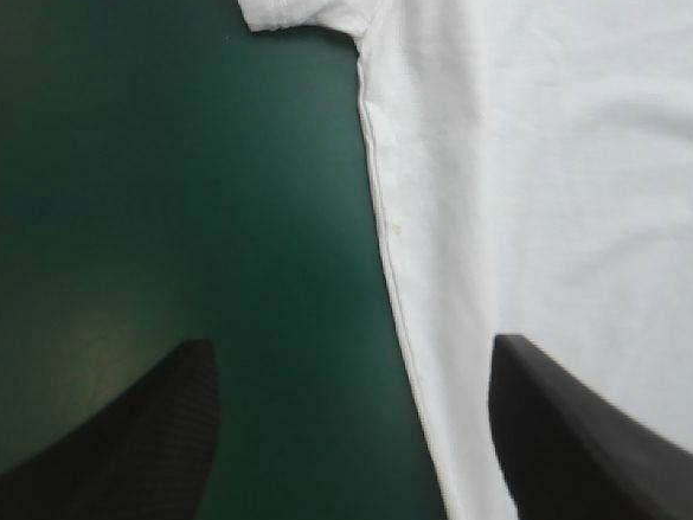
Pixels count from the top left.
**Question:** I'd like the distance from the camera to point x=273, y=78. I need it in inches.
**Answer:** About 11.6 inches

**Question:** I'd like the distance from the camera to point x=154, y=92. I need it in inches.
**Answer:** About 11.7 inches

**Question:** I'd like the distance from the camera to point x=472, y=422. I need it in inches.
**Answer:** About 12.0 inches

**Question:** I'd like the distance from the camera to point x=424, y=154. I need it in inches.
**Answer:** About 11.5 inches

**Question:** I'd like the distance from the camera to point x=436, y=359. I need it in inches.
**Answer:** About 11.9 inches

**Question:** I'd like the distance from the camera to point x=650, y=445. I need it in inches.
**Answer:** About 3.1 inches

